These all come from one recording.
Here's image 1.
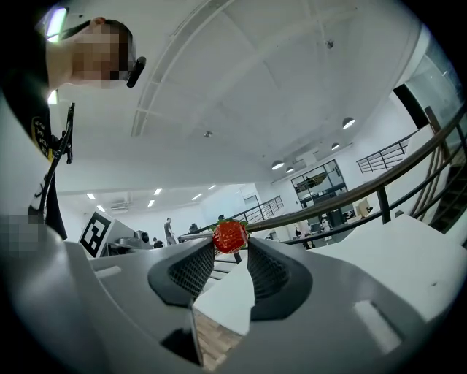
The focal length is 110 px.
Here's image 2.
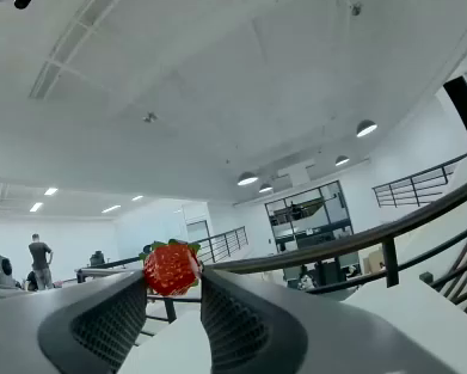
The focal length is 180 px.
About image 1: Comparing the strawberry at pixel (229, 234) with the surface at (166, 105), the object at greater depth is the surface at (166, 105).
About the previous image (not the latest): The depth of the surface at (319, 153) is 558 cm.
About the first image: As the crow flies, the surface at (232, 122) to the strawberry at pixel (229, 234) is 368 cm.
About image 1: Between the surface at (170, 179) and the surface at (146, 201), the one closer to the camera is the surface at (170, 179).
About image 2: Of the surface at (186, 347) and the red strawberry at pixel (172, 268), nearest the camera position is the red strawberry at pixel (172, 268).
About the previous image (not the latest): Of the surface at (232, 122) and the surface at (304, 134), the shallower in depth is the surface at (232, 122).
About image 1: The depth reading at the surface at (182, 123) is 257 cm.
